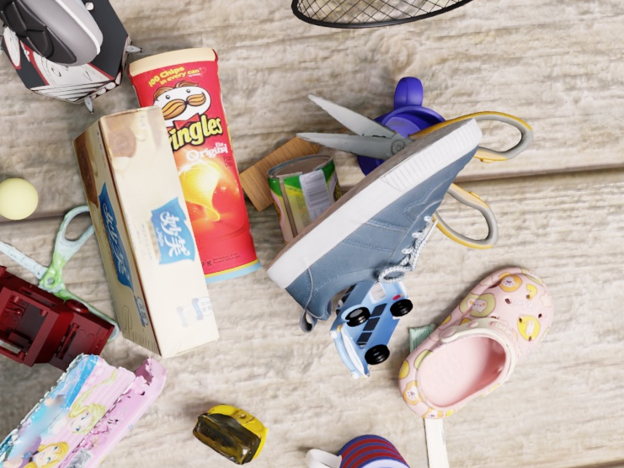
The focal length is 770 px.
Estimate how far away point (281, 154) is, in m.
0.78
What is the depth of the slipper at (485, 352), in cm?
78.5
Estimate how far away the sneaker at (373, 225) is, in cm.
67.6
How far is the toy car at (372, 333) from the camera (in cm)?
75.0
